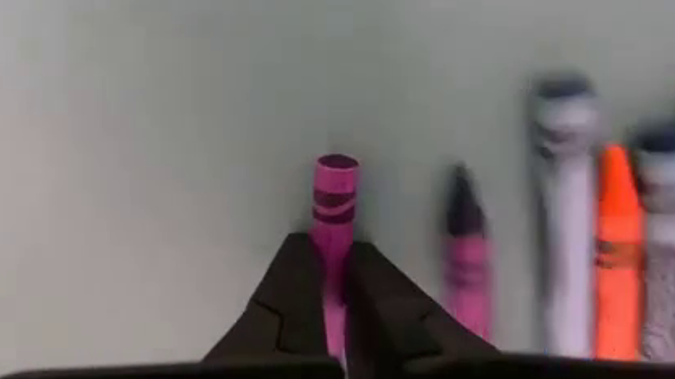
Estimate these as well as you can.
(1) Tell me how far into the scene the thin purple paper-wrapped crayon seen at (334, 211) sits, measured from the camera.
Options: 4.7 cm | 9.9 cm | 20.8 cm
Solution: 9.9 cm
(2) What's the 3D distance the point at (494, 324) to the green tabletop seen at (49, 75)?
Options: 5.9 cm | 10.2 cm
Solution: 10.2 cm
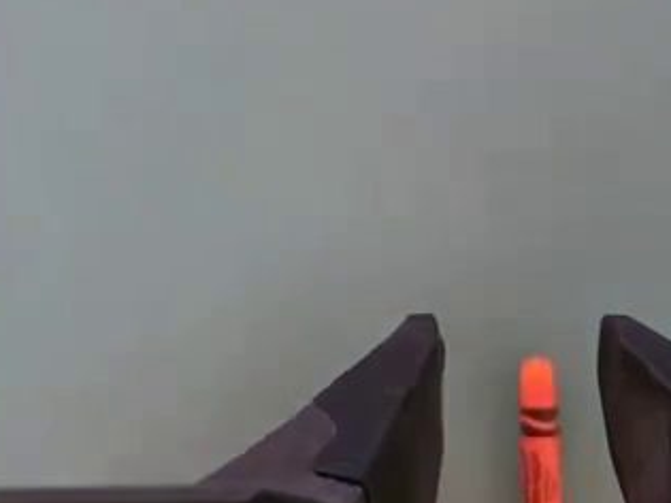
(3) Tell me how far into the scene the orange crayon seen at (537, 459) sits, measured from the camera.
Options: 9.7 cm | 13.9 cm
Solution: 13.9 cm
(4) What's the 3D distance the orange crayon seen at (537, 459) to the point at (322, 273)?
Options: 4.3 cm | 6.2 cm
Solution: 6.2 cm
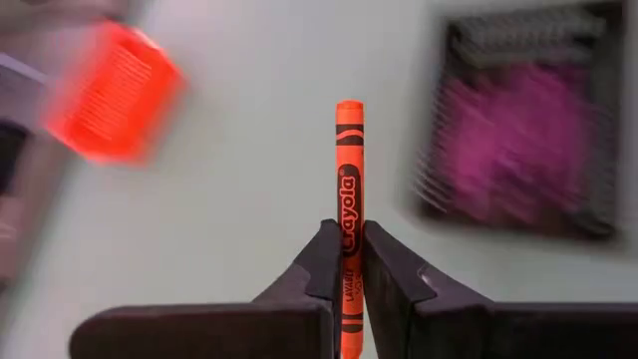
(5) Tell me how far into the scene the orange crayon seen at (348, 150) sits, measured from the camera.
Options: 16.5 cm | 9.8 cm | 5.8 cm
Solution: 9.8 cm
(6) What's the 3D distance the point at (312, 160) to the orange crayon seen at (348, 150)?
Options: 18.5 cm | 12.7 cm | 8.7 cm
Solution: 18.5 cm
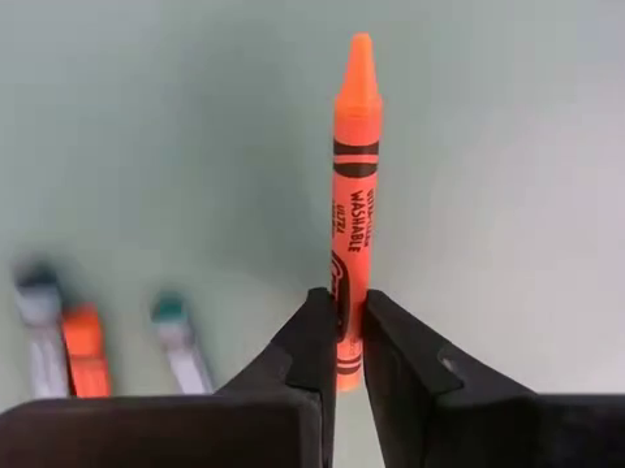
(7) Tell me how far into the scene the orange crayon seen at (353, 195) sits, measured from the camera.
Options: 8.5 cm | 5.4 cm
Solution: 8.5 cm
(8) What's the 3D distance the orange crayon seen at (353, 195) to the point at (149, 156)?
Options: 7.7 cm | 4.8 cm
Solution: 4.8 cm
